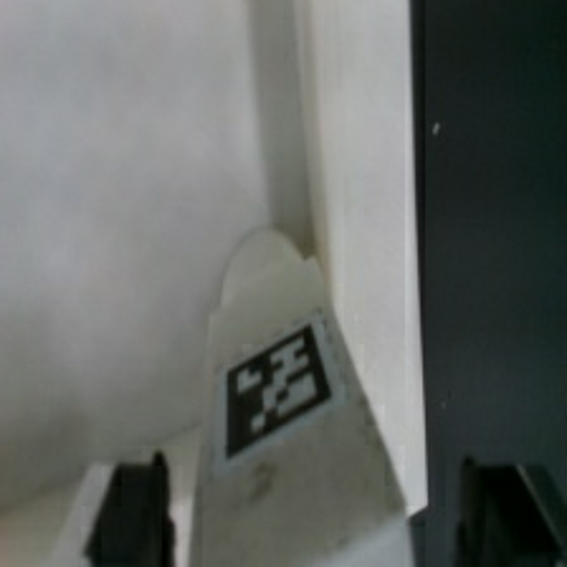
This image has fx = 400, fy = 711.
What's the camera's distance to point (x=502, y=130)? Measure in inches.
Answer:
5.9 in
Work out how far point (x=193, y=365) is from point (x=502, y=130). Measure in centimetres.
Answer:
12.4 cm
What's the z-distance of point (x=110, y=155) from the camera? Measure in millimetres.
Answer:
129 mm
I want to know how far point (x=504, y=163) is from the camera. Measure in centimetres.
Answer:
15.1 cm
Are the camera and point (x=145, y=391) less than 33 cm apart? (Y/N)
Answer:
Y
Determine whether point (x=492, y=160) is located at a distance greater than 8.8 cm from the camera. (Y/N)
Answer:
Y
